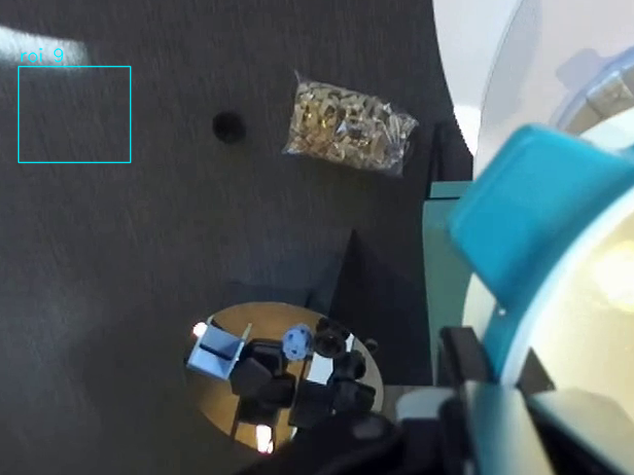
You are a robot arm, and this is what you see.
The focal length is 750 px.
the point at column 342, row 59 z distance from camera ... 1.6m.
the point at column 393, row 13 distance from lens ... 1.5m.
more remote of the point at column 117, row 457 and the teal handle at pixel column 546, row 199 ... The point at column 117, row 457.
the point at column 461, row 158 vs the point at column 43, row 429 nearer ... The point at column 461, row 158.
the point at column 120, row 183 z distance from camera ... 1.9m.
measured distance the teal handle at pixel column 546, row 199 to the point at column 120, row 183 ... 1.8m.
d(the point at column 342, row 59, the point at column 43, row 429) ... 1.6m.
